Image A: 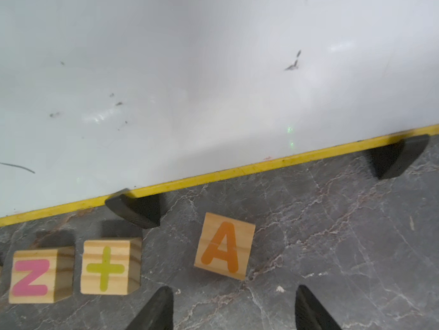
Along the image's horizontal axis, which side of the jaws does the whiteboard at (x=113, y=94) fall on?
left

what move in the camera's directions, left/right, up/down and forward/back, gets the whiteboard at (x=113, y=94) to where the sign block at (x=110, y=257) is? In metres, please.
0.02 to the left, 0.08 down and 0.04 forward

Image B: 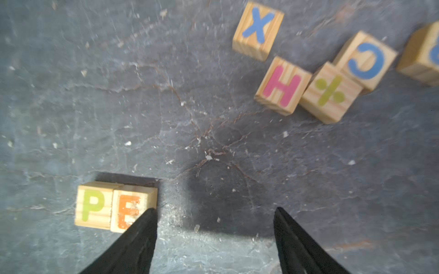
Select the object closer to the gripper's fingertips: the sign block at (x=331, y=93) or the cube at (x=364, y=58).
sign block

